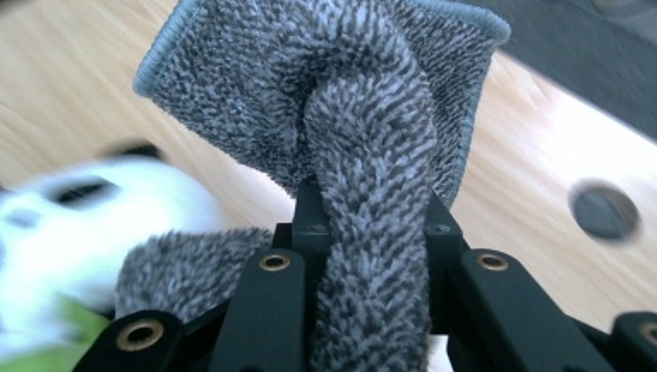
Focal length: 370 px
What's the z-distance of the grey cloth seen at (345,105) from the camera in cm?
Estimated at 8.1 centimetres.
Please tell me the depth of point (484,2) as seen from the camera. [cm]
Around 132.5 centimetres.
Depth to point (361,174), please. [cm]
Its depth is about 8.0 centimetres.
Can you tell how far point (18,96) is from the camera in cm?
I'd say 33.2 centimetres.
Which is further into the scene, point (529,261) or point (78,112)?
Point (78,112) is farther.
